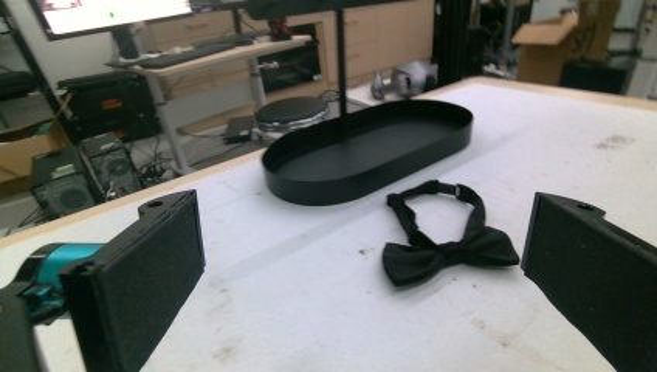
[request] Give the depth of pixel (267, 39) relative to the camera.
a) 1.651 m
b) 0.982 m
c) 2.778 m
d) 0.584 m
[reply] a
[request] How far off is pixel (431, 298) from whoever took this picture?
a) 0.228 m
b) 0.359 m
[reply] a
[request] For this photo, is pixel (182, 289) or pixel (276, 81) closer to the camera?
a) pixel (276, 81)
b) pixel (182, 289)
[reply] b
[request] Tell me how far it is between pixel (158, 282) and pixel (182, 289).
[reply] 0.011 m
